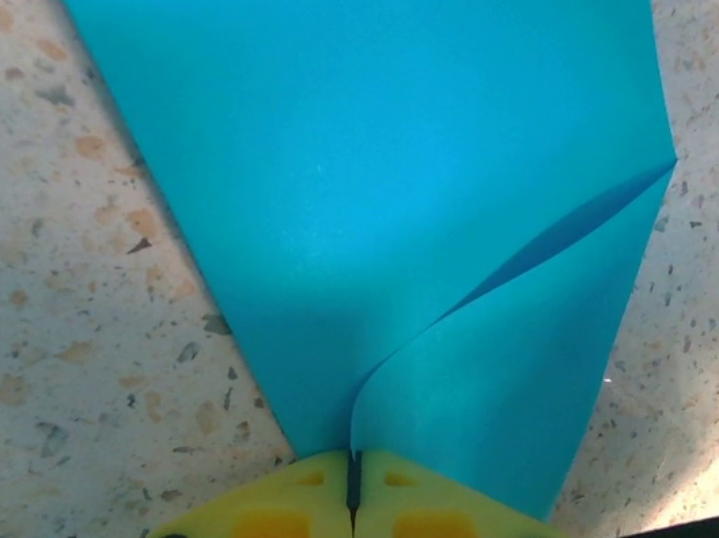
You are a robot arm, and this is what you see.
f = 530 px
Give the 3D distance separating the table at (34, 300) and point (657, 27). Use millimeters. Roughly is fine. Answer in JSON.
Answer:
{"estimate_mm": 120}
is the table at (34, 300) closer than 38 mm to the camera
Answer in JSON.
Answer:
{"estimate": false}
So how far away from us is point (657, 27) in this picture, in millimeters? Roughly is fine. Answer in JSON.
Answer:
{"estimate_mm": 106}
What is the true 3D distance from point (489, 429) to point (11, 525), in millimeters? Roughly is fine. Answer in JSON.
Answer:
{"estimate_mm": 82}
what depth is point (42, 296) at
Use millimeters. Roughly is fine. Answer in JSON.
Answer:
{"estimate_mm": 67}
